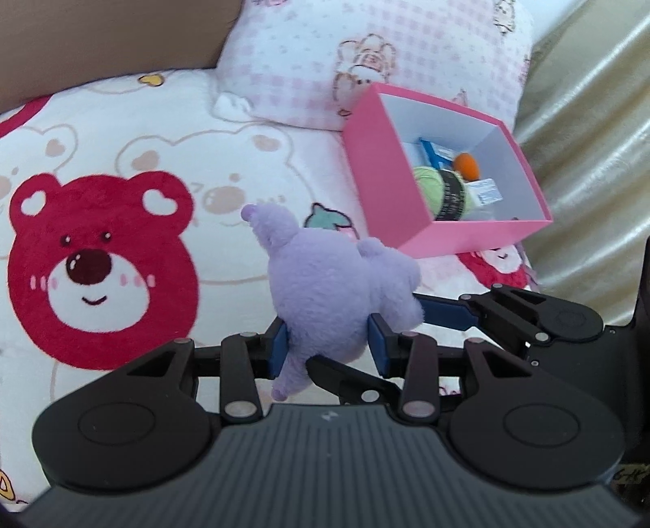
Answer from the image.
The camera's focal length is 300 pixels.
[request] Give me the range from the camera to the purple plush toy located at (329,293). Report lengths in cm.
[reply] roughly 13.9 cm
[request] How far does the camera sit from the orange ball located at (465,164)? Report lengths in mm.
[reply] roughly 437 mm
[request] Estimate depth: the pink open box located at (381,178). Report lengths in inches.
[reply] roughly 13.3 in
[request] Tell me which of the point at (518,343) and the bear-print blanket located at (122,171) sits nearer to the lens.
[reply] the point at (518,343)
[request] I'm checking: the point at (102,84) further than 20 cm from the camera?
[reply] yep
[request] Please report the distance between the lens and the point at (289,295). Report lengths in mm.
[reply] roughly 139 mm
